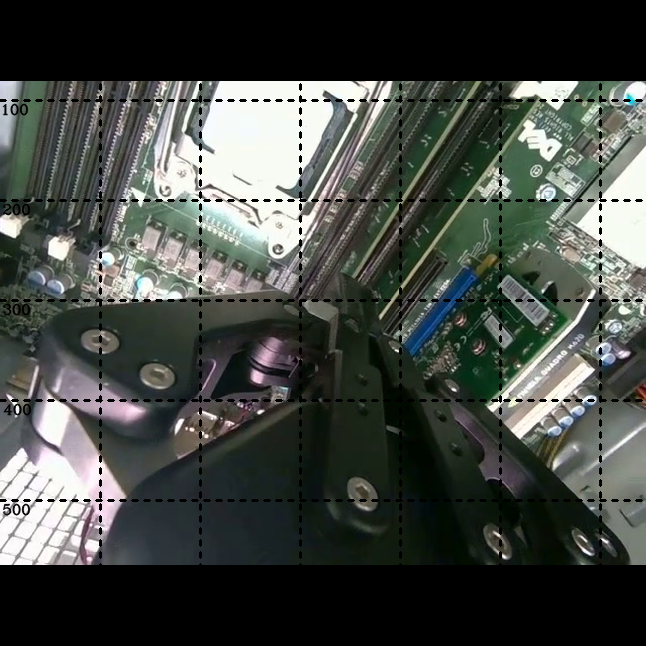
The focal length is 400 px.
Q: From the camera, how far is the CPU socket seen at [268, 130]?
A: 0.159 m
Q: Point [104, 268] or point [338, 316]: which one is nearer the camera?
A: point [338, 316]
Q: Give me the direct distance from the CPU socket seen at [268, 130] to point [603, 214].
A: 0.149 m
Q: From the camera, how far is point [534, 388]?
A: 0.145 m
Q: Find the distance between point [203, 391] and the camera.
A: 0.096 m
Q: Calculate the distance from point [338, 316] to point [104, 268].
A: 0.132 m
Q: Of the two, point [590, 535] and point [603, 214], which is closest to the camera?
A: point [590, 535]
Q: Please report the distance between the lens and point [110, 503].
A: 0.064 m
